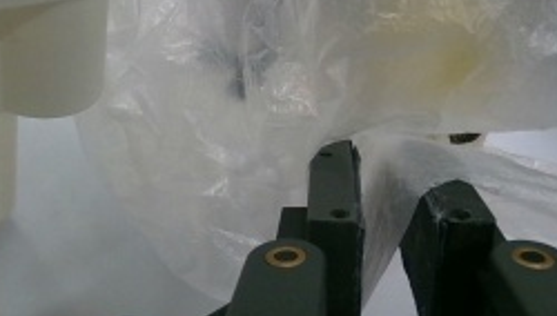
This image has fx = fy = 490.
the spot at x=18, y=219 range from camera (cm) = 13.5
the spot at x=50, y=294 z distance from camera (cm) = 12.3
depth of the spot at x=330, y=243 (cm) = 7.9
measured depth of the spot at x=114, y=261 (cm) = 13.4
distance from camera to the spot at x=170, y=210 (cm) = 12.5
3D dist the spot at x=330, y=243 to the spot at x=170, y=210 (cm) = 5.8
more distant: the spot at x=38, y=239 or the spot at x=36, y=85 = spot at x=38, y=239
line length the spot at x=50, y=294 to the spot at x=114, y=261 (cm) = 1.7
